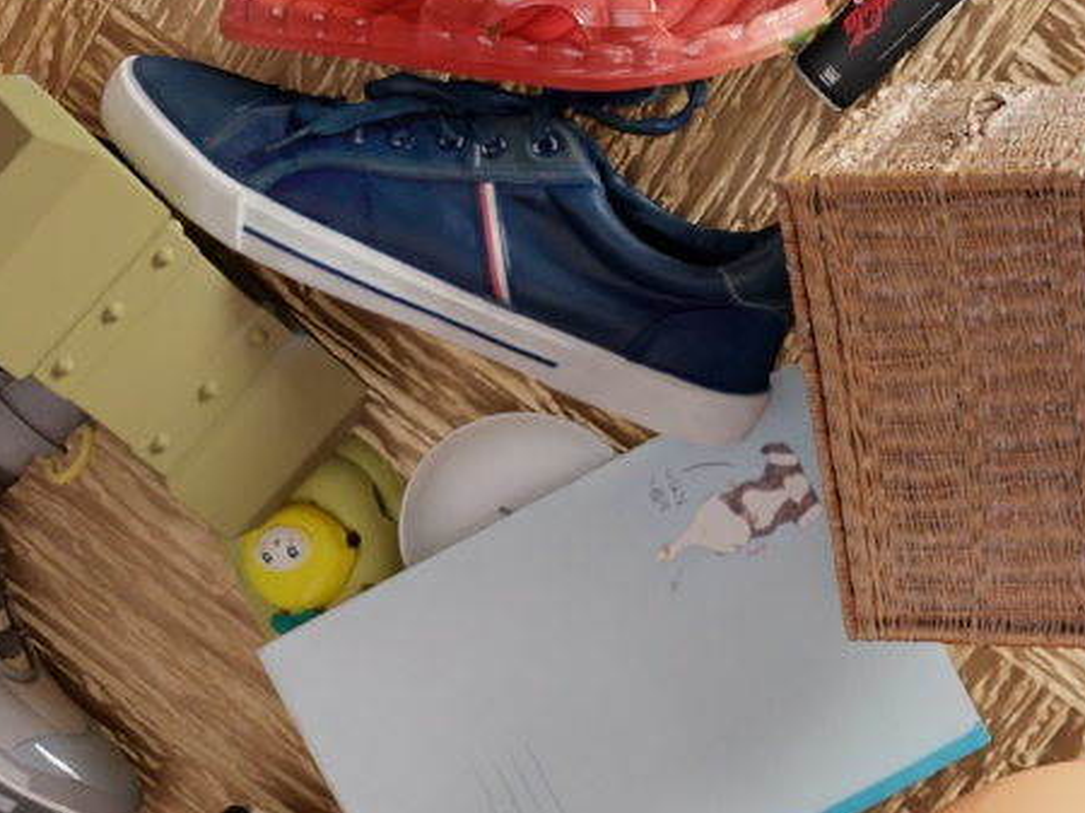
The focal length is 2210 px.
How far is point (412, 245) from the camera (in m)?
0.813
